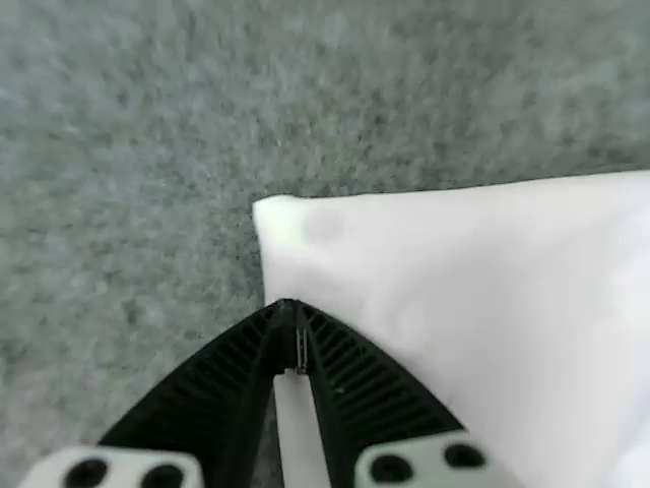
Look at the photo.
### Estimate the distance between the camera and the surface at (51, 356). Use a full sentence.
The z-distance from the camera to the surface at (51, 356) is 119 mm.

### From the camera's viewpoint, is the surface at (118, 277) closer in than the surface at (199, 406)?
no

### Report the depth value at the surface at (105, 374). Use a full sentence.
The surface at (105, 374) sits 121 mm from the camera.

